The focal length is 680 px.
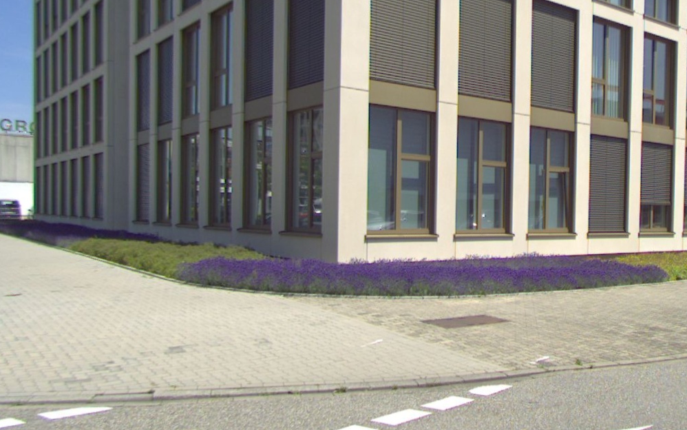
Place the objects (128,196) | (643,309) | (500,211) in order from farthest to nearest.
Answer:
(128,196)
(500,211)
(643,309)

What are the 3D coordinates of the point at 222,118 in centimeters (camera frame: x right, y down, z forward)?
(-360, -279, 2162)

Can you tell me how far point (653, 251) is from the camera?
20871 mm

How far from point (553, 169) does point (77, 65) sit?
90.9 feet

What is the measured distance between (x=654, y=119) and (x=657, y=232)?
3719mm

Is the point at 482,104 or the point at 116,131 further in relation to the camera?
the point at 116,131

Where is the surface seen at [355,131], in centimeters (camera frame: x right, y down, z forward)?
(31, -182, 1575)

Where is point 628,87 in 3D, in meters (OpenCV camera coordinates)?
(9.29, -4.02, 21.29)

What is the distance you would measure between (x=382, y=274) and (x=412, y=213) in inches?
189

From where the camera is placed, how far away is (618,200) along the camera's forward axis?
21137 millimetres

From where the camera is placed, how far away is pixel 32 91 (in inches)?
1952

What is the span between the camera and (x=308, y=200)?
17175mm

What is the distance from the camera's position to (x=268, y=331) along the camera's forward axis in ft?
29.8

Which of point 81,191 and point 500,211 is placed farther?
point 81,191

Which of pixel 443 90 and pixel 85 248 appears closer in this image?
pixel 443 90

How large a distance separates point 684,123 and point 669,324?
15240 mm

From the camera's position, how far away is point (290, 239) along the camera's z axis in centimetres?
1761

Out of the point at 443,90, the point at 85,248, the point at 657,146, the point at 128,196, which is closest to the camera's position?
the point at 443,90

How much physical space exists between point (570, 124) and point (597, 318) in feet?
35.0

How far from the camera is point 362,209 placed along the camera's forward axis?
1586 centimetres

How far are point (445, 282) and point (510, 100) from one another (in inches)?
318

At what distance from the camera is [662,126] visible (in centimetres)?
2214

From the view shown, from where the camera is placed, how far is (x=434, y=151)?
17176mm
